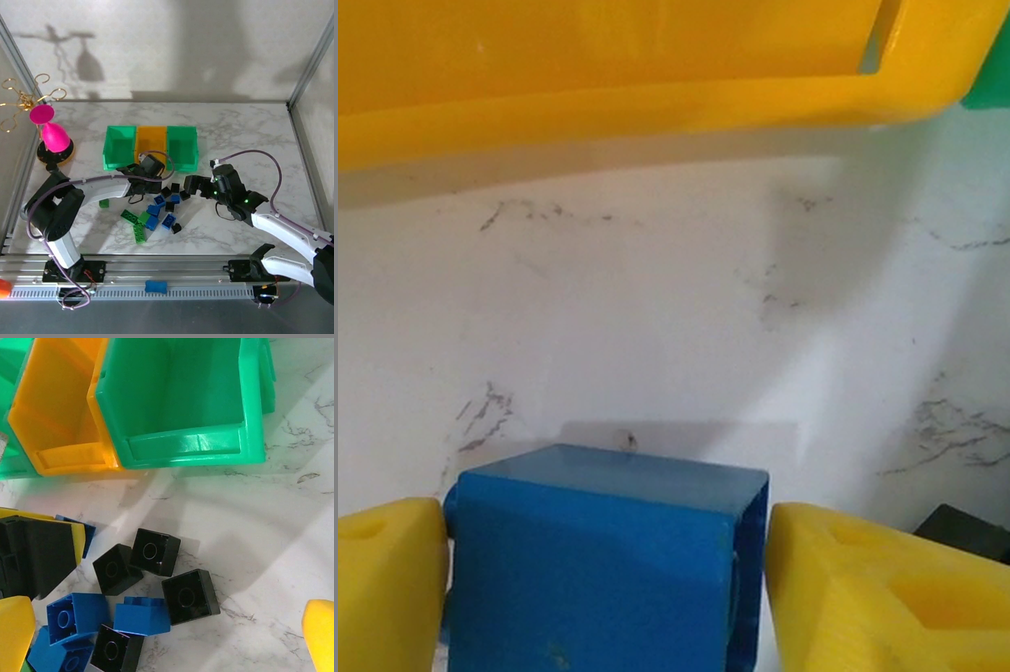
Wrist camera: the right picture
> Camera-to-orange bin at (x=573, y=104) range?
82 millimeters
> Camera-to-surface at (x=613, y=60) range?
80 millimeters
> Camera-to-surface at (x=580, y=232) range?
116 millimeters
